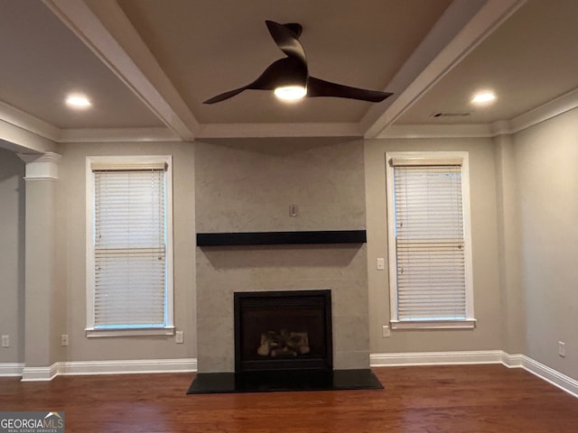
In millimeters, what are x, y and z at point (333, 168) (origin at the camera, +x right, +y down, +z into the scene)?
(480, -518, 4098)

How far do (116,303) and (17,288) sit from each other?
103 cm

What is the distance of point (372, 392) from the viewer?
3449mm

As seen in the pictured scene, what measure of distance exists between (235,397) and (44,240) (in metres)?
2.47

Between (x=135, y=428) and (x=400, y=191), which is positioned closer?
(x=135, y=428)

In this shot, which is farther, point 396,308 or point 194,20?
point 396,308

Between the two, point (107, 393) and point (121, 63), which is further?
point (107, 393)

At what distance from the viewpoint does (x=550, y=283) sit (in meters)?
3.57

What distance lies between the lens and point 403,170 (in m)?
4.16

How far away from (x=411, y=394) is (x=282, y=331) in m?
1.41

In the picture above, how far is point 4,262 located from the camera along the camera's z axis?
4.00 metres

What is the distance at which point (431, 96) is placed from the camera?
3.15 m

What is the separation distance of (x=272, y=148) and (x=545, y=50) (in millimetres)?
2480

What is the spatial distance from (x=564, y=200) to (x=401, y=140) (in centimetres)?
161

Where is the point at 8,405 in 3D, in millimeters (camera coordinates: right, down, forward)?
(-2389, 1612, 3254)

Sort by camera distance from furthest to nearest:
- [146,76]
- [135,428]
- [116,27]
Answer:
1. [135,428]
2. [146,76]
3. [116,27]

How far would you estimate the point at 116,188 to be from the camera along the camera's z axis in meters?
4.09

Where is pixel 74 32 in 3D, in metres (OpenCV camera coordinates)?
(-1.05, -0.91, 1.88)

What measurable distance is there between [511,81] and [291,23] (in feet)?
6.08

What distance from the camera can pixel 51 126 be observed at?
12.6 ft

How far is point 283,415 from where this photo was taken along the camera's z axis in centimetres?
307

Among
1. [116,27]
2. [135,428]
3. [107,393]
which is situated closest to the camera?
[116,27]

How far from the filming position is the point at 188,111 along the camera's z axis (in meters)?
3.40
